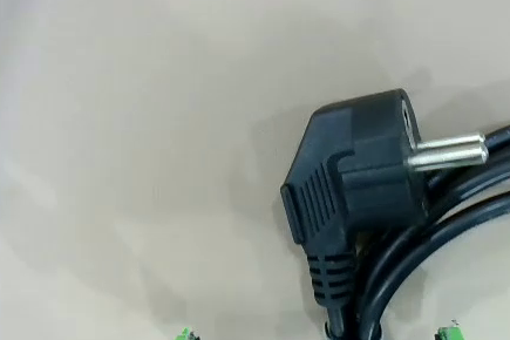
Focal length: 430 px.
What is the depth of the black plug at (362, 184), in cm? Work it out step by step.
True size ≈ 3.6 cm
Edges: (306, 130), (406, 226)
Apparent size = √((406 − 306)² + (226 − 130)²) = 139 px
Distance = focal length × true size / apparent size = 430 × 3.6 / 139 = 11.1 cm
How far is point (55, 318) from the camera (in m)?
0.146
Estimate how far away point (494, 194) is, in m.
0.132
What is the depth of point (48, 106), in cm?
11.3
